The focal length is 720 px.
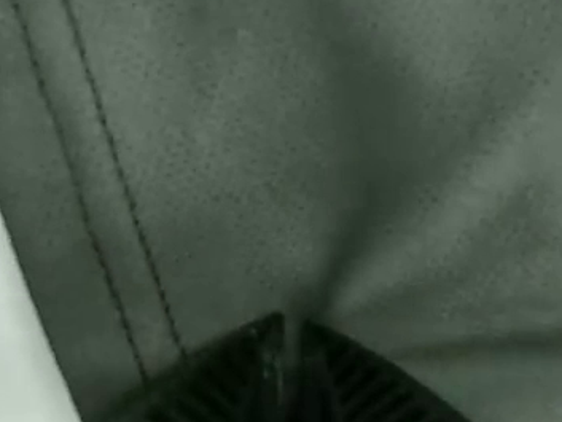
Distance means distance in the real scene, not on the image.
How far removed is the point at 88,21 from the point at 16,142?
0.070ft

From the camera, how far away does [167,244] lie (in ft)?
0.374

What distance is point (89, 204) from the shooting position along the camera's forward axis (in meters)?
0.113

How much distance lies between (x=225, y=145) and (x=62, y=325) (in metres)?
0.040

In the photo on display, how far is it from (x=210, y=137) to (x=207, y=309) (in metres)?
0.028

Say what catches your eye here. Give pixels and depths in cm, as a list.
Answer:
- cloth [384, 137]: 11.0 cm

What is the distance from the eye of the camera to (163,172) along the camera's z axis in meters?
0.111

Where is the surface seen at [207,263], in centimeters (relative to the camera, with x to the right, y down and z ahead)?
(-1.2, 0.8, 11.5)

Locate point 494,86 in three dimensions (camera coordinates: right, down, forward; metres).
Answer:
(0.032, -0.019, 0.106)

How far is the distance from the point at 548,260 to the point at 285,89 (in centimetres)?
5.0

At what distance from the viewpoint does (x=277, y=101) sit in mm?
109

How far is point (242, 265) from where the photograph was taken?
11.5 cm

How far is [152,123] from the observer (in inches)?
4.31

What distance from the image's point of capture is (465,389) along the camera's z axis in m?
0.118

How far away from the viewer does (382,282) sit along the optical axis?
115 millimetres
